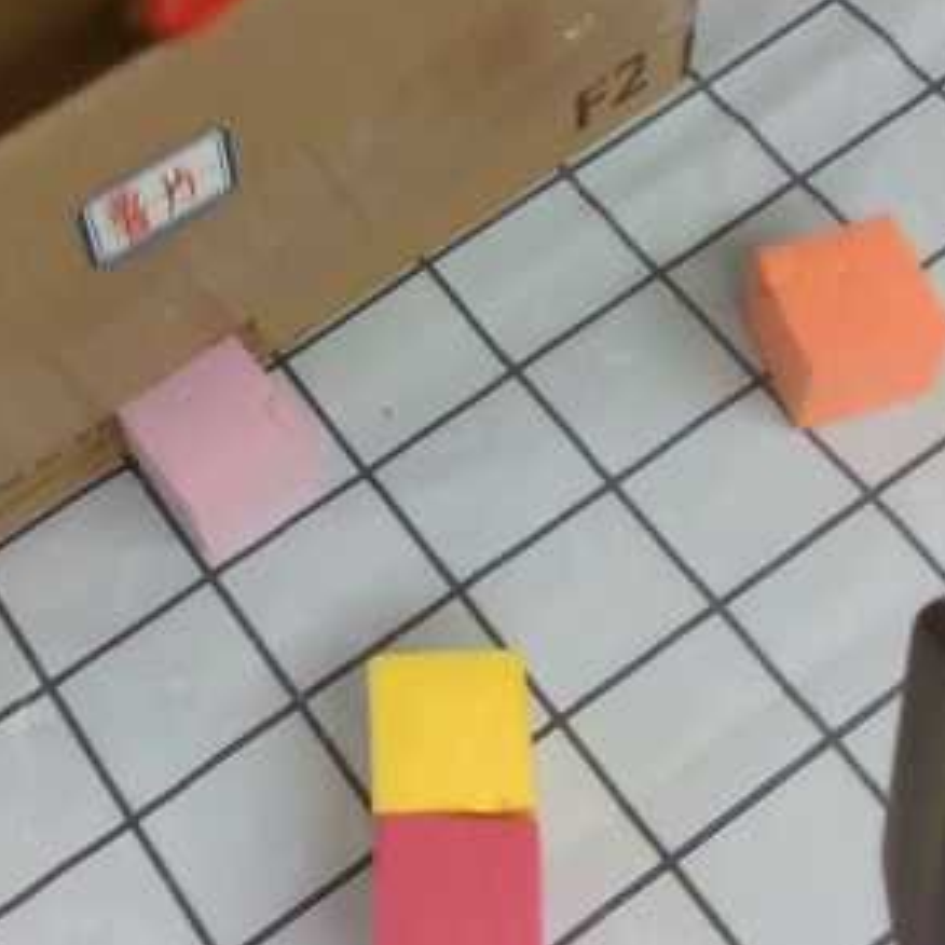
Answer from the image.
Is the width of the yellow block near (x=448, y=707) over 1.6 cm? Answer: Yes
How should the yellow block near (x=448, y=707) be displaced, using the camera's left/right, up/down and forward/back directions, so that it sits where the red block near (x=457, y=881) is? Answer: Right by 0.0 cm, then down by 3.3 cm, then back by 2.0 cm
